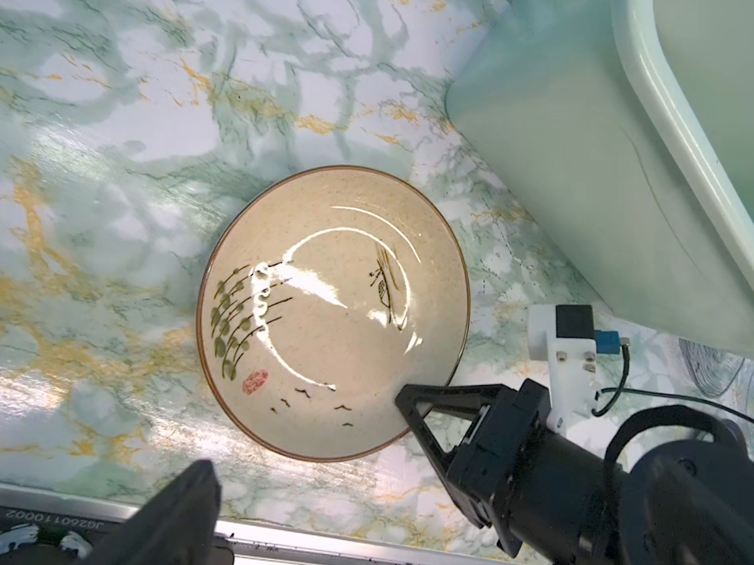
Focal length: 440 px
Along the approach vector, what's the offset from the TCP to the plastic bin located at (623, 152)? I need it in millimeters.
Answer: ~177 millimeters.
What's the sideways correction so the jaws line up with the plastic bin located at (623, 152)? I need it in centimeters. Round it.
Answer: 11 centimeters to the right.
